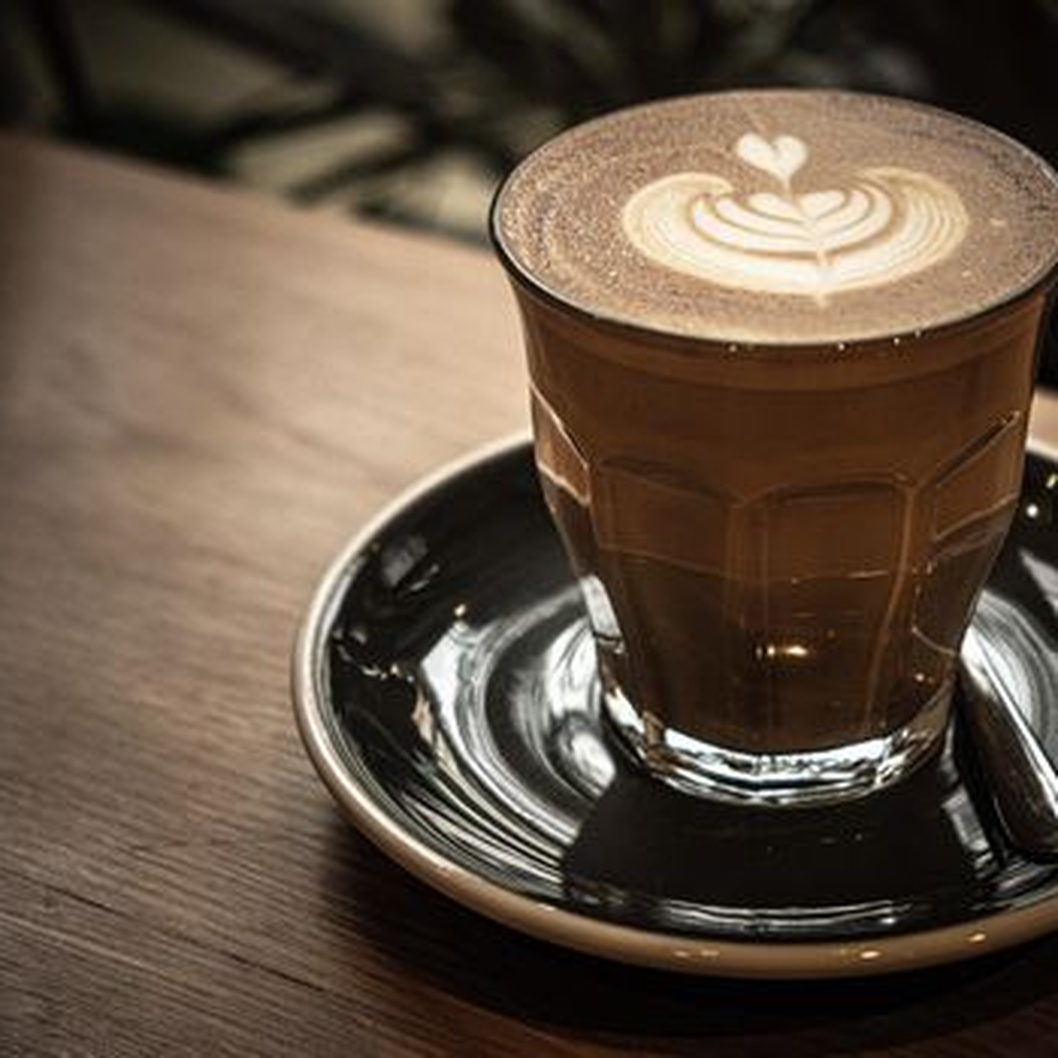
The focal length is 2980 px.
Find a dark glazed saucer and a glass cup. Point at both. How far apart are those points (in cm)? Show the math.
Dark glazed saucer: at (766, 884), depth ≈ 42.0 cm
Glass cup: at (778, 524), depth ≈ 42.3 cm
Difference in the image plane ≈ 5.1 cm
Depth difference = 42.3 - 42.0 = 0.3 cm
Total distance = sqrt(difference in the image plane^2 + depth difference^2) = sqrt(5.1^2 + 0.3^2) = 5.1 cm
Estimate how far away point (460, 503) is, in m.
0.507
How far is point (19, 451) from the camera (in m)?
0.547
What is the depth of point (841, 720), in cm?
45.4
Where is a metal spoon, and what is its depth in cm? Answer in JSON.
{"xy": [1017, 763], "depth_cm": 43.8}
